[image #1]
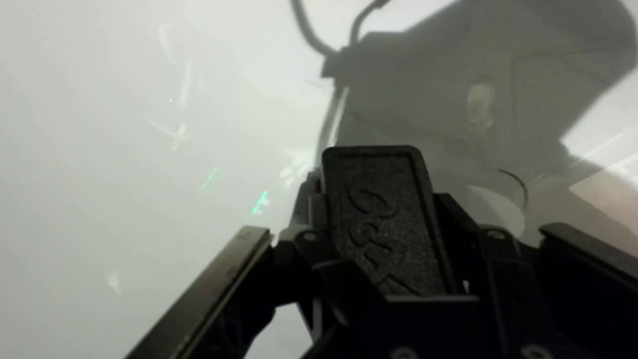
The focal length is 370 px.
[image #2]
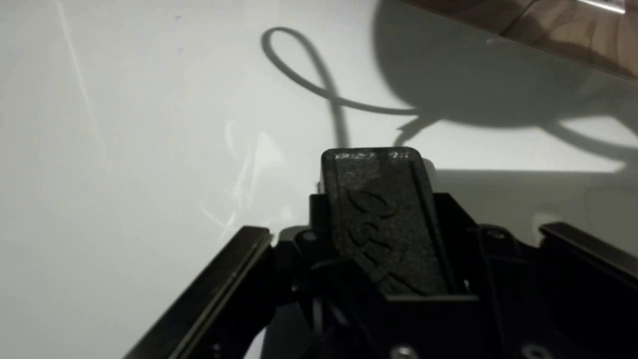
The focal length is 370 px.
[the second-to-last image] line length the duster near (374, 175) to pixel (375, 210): 18 mm
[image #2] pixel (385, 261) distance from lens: 142 mm
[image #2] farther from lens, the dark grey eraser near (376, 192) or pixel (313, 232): the dark grey eraser near (376, 192)
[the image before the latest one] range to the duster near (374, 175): 162 mm
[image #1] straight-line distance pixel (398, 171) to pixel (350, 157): 22 mm
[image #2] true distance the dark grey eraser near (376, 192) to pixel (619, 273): 86 mm
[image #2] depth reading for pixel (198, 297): 92 mm
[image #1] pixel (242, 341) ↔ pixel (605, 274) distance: 104 mm
